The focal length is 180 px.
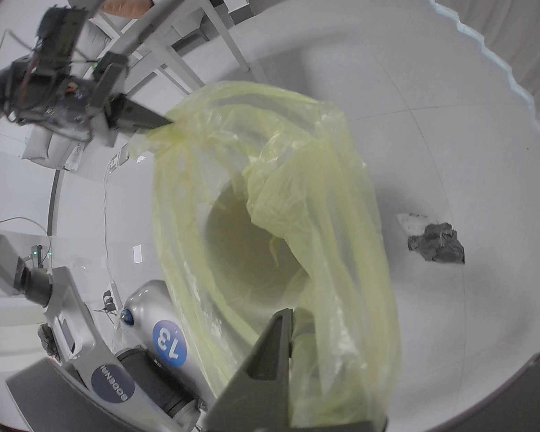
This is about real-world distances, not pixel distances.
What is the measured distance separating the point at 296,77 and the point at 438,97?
1.665 feet

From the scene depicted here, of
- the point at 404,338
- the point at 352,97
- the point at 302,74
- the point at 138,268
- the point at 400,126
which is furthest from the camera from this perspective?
the point at 138,268

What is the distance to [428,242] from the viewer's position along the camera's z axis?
25.9 centimetres

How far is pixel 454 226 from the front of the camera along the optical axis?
32.4cm

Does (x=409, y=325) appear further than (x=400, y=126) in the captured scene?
No

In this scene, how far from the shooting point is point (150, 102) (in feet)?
3.038

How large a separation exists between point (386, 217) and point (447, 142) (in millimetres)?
316

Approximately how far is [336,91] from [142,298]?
2.675 feet

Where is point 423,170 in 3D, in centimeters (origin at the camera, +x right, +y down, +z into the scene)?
(41.3, -12.8, 37.4)

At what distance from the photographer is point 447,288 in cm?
30.9

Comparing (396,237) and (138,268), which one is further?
(138,268)

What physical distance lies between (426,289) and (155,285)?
0.672m

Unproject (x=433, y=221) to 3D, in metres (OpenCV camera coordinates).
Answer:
(0.420, 0.011, 0.349)

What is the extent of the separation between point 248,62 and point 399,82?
2.095 ft

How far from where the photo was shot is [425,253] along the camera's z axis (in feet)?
0.931

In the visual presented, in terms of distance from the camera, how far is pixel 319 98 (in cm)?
51.7

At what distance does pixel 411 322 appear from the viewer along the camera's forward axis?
13.16 inches

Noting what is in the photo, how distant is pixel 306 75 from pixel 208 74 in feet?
1.761

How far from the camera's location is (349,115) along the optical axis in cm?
47.2

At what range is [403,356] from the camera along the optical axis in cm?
32.2

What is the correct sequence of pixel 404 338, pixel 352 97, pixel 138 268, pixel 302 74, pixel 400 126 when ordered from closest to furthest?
pixel 404 338
pixel 400 126
pixel 352 97
pixel 302 74
pixel 138 268

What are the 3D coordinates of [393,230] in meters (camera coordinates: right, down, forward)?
(0.313, 0.037, 0.389)
